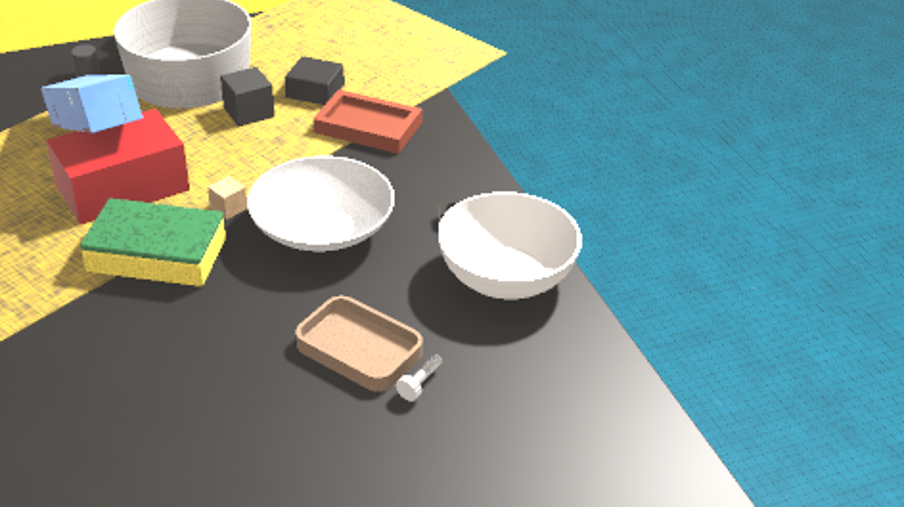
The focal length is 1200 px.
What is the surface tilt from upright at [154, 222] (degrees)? 90 degrees.
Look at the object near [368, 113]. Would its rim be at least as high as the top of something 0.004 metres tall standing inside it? Yes.
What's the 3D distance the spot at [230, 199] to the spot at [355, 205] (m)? 0.108 metres.
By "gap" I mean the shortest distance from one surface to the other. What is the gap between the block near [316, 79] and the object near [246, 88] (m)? 0.024 metres.
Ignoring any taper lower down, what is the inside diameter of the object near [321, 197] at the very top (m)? 0.120 metres.
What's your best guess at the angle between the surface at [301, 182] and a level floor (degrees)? 42 degrees.
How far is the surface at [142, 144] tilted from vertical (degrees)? 89 degrees.
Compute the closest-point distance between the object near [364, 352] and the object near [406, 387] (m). 0.007 metres.
